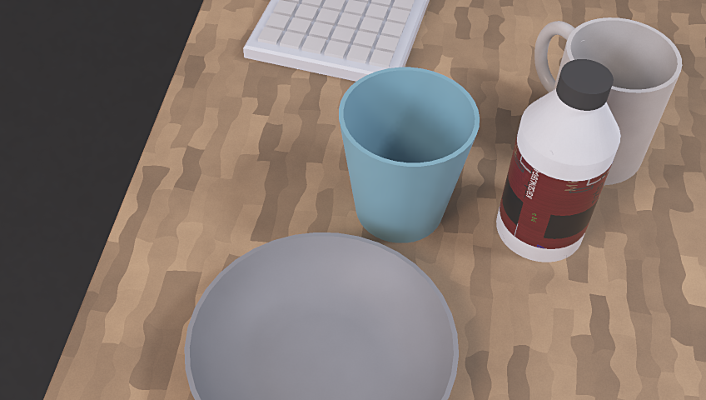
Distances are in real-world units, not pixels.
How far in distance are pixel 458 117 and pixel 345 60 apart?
158 mm

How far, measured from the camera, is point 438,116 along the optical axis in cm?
56.9

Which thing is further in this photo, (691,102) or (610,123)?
(691,102)

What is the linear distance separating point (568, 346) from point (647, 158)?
0.605 feet

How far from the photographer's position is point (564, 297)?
0.554 metres

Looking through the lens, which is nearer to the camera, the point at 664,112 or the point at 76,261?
the point at 664,112

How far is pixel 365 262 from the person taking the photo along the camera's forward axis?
0.544 metres

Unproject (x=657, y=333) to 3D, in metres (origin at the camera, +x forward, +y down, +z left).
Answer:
(0.538, 0.086, -0.195)

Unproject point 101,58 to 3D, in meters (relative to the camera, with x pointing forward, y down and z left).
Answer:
(1.783, -0.300, 0.535)

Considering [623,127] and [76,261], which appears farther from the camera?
[76,261]

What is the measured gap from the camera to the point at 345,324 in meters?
0.532

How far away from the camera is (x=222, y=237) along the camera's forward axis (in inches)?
22.81

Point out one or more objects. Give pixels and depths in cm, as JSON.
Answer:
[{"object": "cup", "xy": [405, 133], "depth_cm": 58.9}]

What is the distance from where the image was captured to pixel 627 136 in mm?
579

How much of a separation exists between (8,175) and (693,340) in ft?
4.435

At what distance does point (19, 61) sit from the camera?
177.2 centimetres

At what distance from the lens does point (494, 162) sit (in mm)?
630

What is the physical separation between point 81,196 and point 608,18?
46.09 inches
